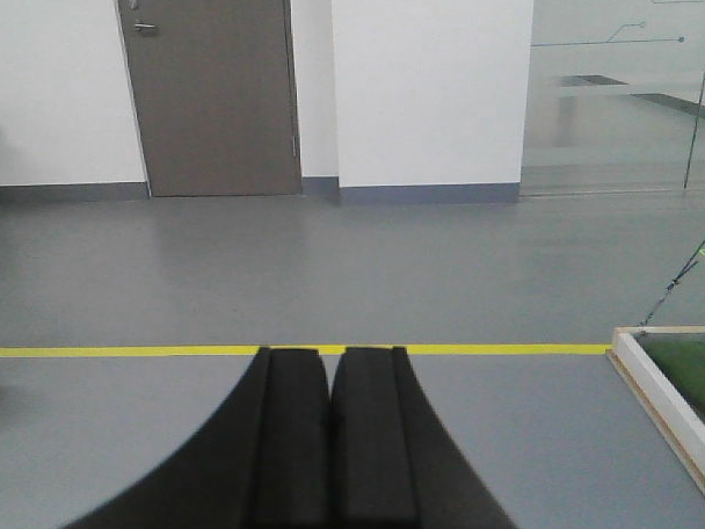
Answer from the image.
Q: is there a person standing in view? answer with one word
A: no
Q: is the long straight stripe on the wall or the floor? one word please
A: floor
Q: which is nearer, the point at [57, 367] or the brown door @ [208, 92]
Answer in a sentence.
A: Looking at the point at [57, 367] and the brown door @ [208, 92], what sits nearer the lens is the point at [57, 367].
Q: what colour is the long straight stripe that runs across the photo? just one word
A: yellow
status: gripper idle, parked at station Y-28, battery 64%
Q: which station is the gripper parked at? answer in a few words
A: station Y-28
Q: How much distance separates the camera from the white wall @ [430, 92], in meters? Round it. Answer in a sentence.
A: The range from the camera to the white wall @ [430, 92] is 2.9 m.
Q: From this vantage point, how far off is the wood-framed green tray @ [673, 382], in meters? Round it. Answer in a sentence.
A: The wood-framed green tray @ [673, 382] lies at roughly 1.5 m from the camera.
